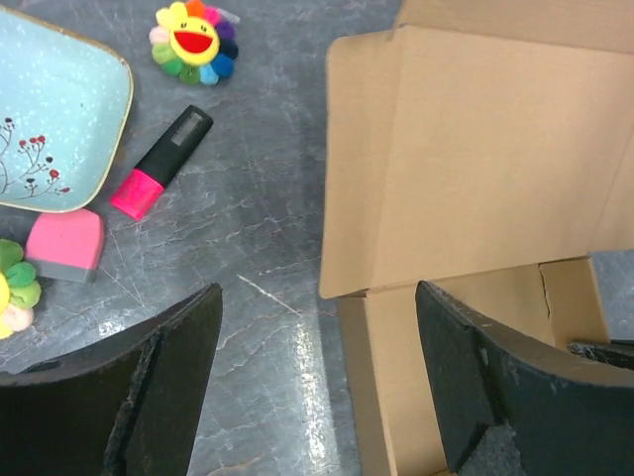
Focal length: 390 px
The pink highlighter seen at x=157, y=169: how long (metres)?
0.103 m end to end.
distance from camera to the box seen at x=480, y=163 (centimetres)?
Looks like 28.9 cm.
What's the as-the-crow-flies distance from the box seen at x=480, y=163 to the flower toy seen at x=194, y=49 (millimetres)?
They're about 249 mm apart.
